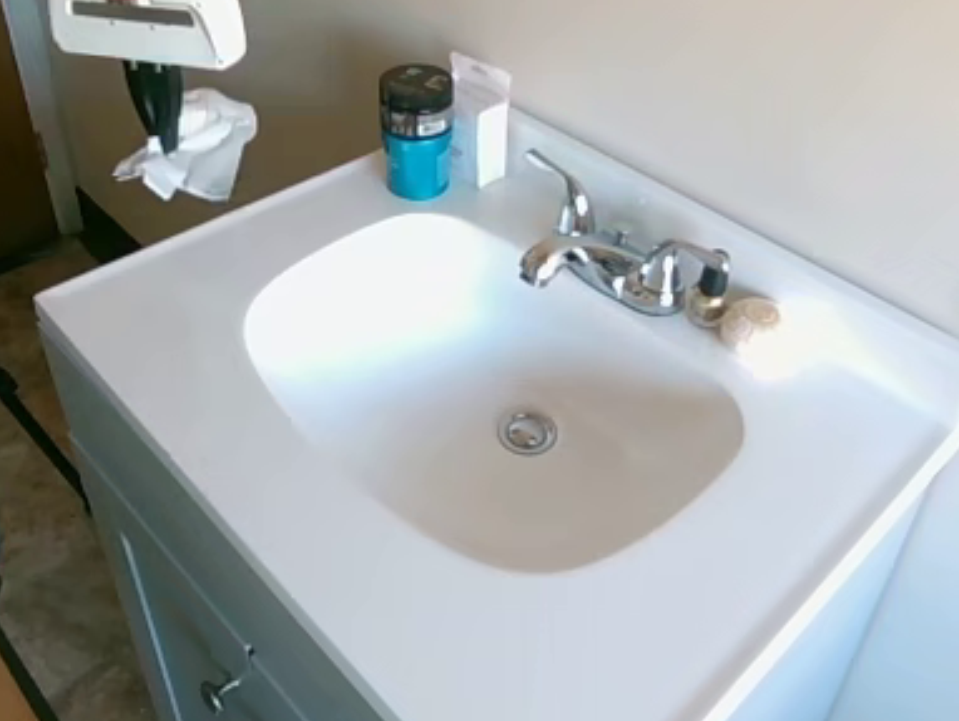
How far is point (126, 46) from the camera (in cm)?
91.9
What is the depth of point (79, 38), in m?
0.938
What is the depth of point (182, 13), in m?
0.882
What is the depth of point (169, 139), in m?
0.967
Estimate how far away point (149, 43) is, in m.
0.908
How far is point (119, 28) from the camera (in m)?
0.914
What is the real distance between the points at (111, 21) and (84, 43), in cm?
4.6
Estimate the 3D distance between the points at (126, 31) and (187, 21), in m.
0.070
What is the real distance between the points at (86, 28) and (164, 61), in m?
0.088
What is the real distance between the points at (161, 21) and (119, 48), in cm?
6.1
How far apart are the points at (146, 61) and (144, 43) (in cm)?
2.4
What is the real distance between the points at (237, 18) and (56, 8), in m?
0.185
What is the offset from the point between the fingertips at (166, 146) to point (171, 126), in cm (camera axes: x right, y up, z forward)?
1.0, 1.8, -1.6
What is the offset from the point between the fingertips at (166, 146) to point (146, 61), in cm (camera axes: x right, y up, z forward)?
-0.2, 7.7, -5.1
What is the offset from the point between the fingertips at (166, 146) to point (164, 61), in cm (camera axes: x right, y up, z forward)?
2.1, 7.4, -7.0
